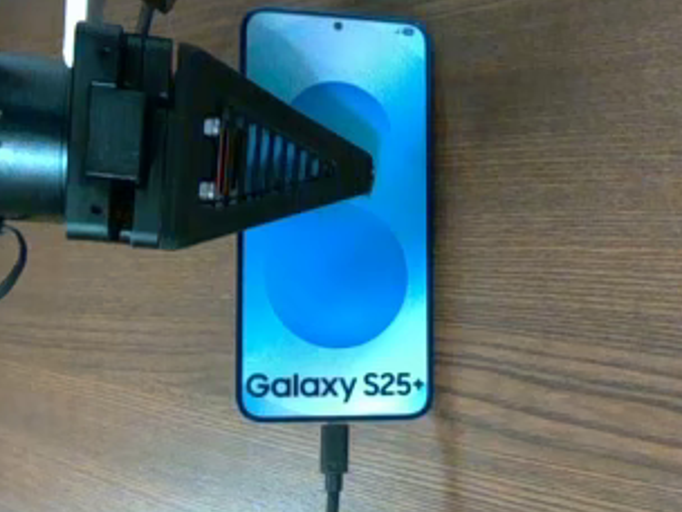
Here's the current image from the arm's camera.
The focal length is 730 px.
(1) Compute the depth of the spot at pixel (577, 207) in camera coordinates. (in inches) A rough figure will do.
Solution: Its depth is about 10 in.
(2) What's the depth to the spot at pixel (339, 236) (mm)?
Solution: Maybe 286 mm.
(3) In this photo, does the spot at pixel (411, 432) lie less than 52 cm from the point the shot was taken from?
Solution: yes
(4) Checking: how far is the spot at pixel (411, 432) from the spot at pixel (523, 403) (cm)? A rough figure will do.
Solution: Somewhere around 5 cm.
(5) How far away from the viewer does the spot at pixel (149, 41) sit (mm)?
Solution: I'd estimate 226 mm.
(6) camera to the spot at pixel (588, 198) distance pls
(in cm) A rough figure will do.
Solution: Maybe 26 cm.
